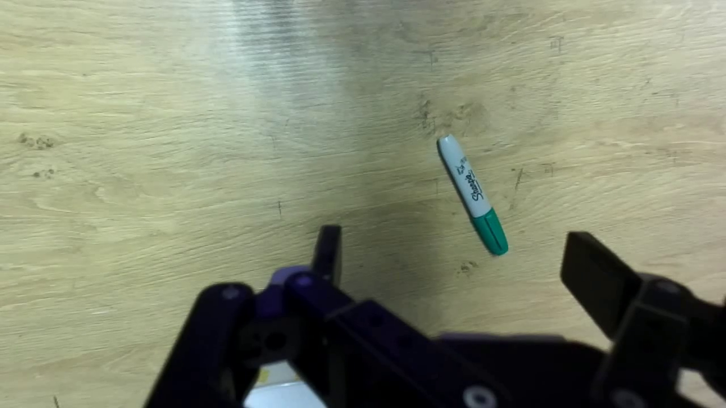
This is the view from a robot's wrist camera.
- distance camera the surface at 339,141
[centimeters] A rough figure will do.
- Its depth is about 38 cm.
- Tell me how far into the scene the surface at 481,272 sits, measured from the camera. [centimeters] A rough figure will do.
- Roughly 44 cm.
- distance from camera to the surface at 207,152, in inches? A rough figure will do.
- Approximately 14 in.
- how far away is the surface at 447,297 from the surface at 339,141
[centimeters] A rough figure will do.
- Close to 20 cm.
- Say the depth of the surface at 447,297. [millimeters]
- 442 mm from the camera.
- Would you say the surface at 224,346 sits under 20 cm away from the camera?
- Yes.
